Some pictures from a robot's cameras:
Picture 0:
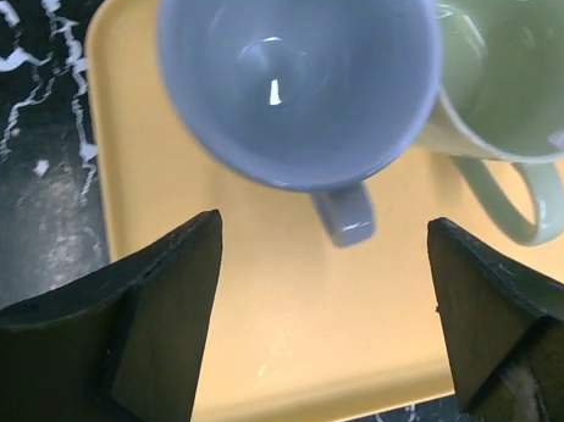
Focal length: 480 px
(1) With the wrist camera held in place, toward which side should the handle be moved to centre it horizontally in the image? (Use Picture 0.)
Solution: left
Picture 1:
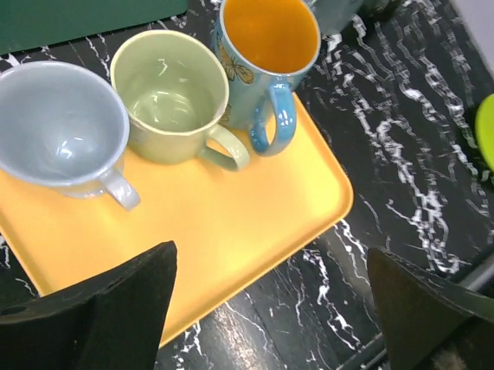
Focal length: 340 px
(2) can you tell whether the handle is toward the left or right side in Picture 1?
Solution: left
